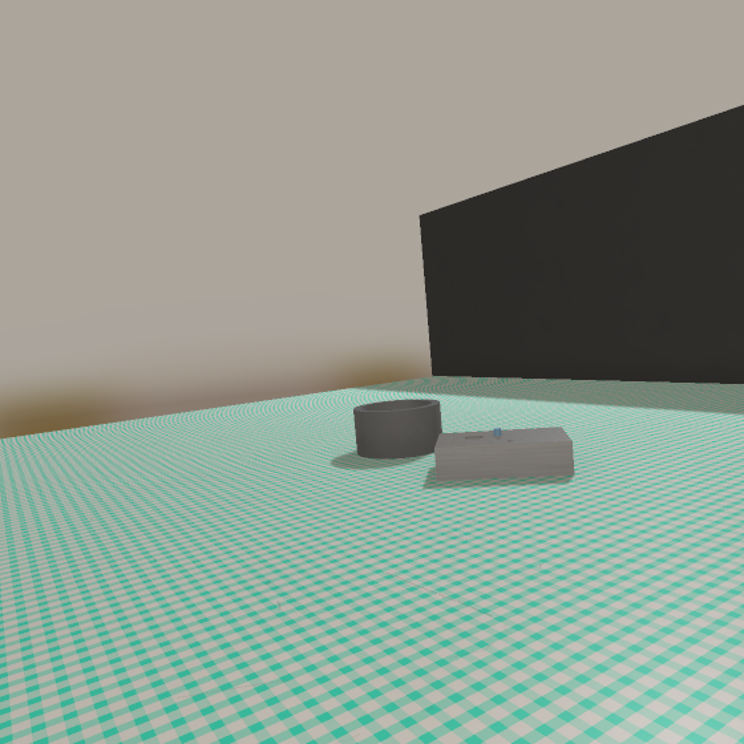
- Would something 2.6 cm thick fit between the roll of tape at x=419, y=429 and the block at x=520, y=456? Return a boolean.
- True
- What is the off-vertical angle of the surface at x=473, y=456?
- 0°.
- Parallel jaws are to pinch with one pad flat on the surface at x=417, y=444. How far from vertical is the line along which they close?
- 90°.
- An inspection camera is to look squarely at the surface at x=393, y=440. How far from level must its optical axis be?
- 0°.
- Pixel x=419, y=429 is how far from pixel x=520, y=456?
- 13.8 cm.
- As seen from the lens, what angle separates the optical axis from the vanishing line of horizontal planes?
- 4°.
